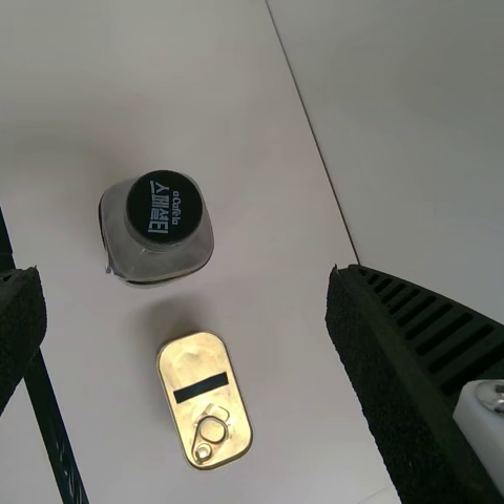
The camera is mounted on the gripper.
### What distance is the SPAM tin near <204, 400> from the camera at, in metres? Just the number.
0.32

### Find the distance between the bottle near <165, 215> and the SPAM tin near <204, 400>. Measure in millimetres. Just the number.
171

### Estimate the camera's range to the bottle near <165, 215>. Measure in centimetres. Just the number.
21

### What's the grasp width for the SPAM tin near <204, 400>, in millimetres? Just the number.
54

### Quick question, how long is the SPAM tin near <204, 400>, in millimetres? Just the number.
100

